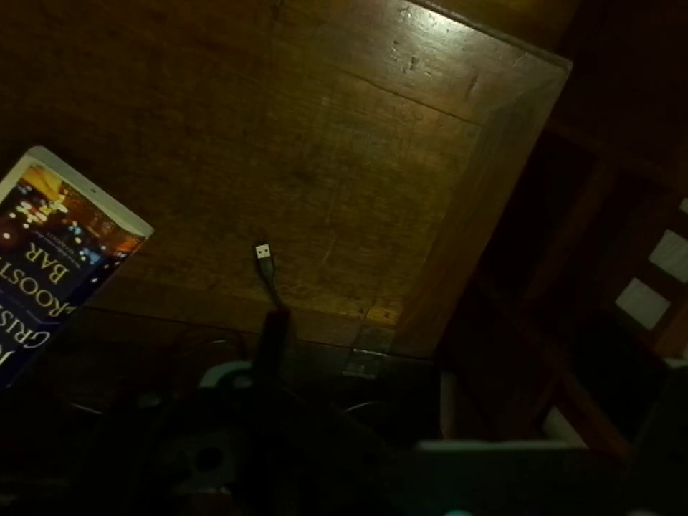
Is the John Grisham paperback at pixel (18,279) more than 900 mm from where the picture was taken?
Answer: no
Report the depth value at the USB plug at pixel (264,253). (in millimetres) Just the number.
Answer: 487
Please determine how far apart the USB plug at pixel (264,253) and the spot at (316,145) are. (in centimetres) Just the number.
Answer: 11.1
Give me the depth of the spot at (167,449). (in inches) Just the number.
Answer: 3.8
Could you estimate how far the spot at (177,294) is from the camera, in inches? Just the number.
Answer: 19.1
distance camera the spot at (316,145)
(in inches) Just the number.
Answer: 18.0
